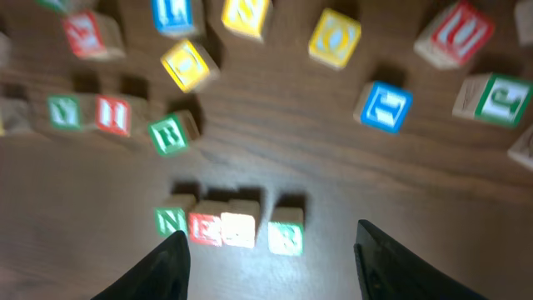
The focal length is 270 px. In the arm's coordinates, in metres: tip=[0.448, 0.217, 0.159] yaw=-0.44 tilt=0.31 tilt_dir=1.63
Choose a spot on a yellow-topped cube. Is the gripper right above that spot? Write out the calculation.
Yellow-topped cube: pixel (246, 13)
Going straight down, the gripper lands at: (290, 159)
Offset right in the image ≈ -0.033 m
Offset up in the image ≈ 0.116 m
Image right, in the arm's axes = (cos(yaw), sin(yaw)) = (cos(-0.44), sin(-0.44)) = (0.905, -0.426)
Image up, in the arm's axes = (-sin(yaw), cos(yaw)) = (0.426, 0.905)
Move = offset right × image right + offset up × image up = -0.033 × (0.905, -0.426) + 0.116 × (0.426, 0.905) = (0.020, 0.119) m
New position = tip + move = (0.448, 0.217) + (0.020, 0.119) = (0.468, 0.336) m
Distance to move = √(0.020² + 0.119²) = 0.121 m
Lined up (within 0.02 m)? 0.121 ≥ 0.02, so no
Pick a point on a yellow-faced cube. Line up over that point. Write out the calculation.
Yellow-faced cube: pixel (336, 37)
Going straight down, the gripper lands at: (290, 159)
Offset right in the image ≈ 0.033 m
Offset up in the image ≈ 0.097 m
Image right, in the arm's axes = (cos(yaw), sin(yaw)) = (cos(-0.44), sin(-0.44)) = (0.905, -0.426)
Image up, in the arm's axes = (-sin(yaw), cos(yaw)) = (0.426, 0.905)
Move = offset right × image right + offset up × image up = 0.033 × (0.905, -0.426) + 0.097 × (0.426, 0.905) = (0.071, 0.074) m
New position = tip + move = (0.448, 0.217) + (0.071, 0.074) = (0.519, 0.291) m
Distance to move = √(0.071² + 0.074²) = 0.103 m
Already lined up (within 0.02 m)? 0.103 ≥ 0.02, so no
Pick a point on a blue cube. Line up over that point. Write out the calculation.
Blue cube: pixel (178, 13)
Going straight down, the gripper lands at: (290, 159)
Offset right in the image ≈ -0.086 m
Offset up in the image ≈ 0.119 m
Image right, in the arm's axes = (cos(yaw), sin(yaw)) = (cos(-0.44), sin(-0.44)) = (0.905, -0.426)
Image up, in the arm's axes = (-sin(yaw), cos(yaw)) = (0.426, 0.905)
Move = offset right × image right + offset up × image up = -0.086 × (0.905, -0.426) + 0.119 × (0.426, 0.905) = (-0.027, 0.144) m
New position = tip + move = (0.448, 0.217) + (-0.027, 0.144) = (0.421, 0.361) m
Distance to move = √((-0.027)² + 0.144²) = 0.147 m
Already lined up (within 0.02 m)? 0.147 ≥ 0.02, so no
